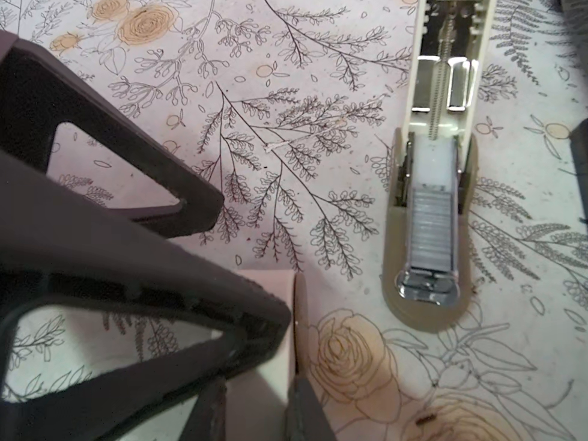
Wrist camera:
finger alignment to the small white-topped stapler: Right: 2.5 inches, up: 1.1 inches.
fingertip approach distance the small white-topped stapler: 2.7 inches.
